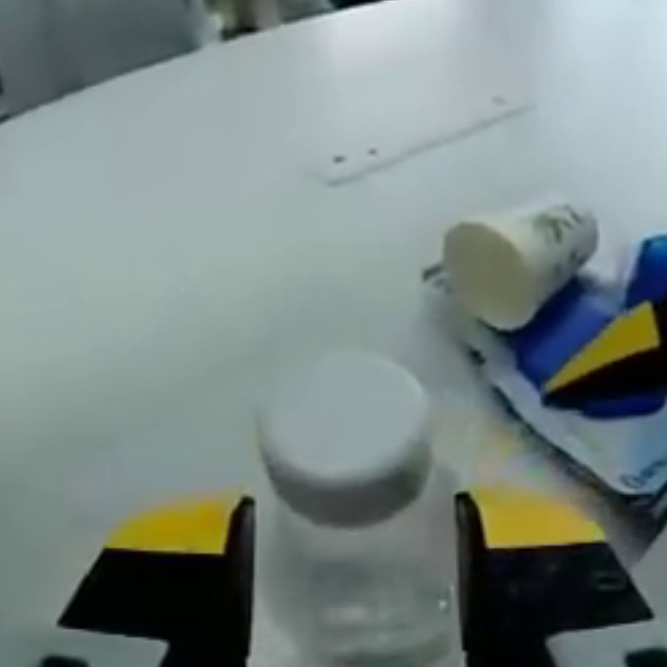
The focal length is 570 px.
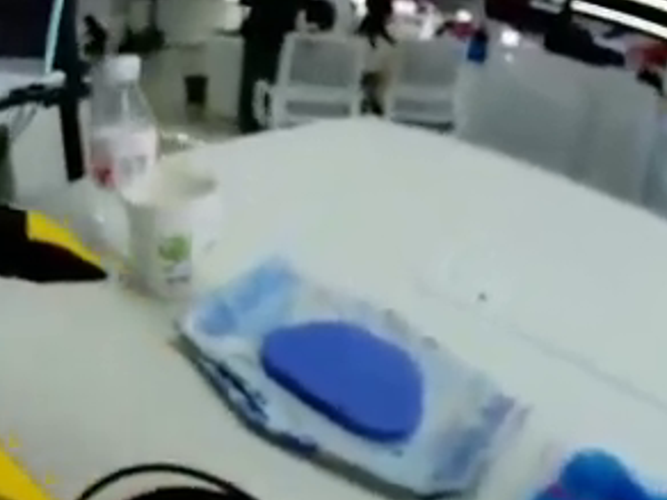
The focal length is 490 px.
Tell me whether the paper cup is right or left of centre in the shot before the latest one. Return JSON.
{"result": "right"}
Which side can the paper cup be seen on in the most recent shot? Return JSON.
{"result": "left"}
